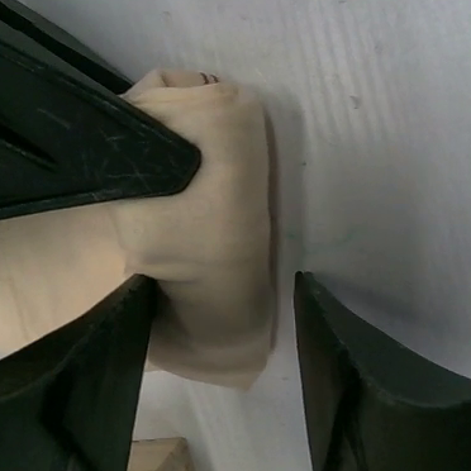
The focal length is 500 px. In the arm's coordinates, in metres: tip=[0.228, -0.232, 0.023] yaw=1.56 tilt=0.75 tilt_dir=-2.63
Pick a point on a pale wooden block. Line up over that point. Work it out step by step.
Pale wooden block: pixel (160, 469)
Where the gripper would land: (226, 279)
Offset right in the picture: about -0.024 m
Offset up in the picture: about -0.073 m
Picture right, in the arm's axes = (cos(yaw), sin(yaw)) = (cos(1.56), sin(1.56)) = (0.011, 1.000)
Picture up, in the arm's axes = (-sin(yaw), cos(yaw)) = (-1.000, 0.011)
Move = offset right * picture right + offset up * picture up = -0.024 * (0.011, 1.000) + (-0.073) * (-1.000, 0.011) = (0.073, -0.025) m
New position = tip + move = (0.228, -0.232) + (0.073, -0.025) = (0.301, -0.257) m
Distance to move = sqrt(0.073^2 + (-0.025)^2) = 0.077 m
Lined up already (within 0.02 m)? 0.077 >= 0.02, so no
